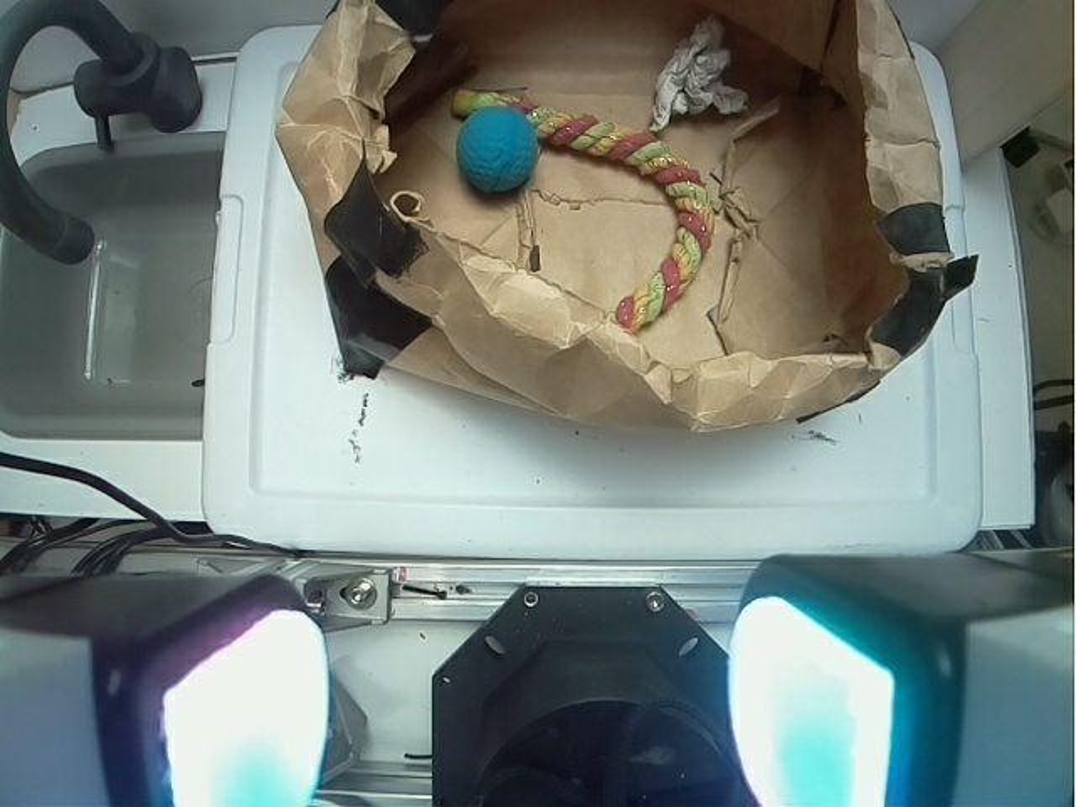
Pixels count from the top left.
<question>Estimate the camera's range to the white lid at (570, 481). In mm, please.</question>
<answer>286 millimeters</answer>
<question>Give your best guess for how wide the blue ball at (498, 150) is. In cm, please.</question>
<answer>4.2 centimeters</answer>
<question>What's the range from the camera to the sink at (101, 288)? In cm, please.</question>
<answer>30.7 centimeters</answer>
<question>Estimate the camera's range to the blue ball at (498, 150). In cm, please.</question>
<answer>27.6 centimeters</answer>
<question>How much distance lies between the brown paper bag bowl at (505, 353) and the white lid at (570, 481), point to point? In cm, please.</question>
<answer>10.8 centimeters</answer>
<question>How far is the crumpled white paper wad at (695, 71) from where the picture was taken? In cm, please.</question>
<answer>27.4 centimeters</answer>
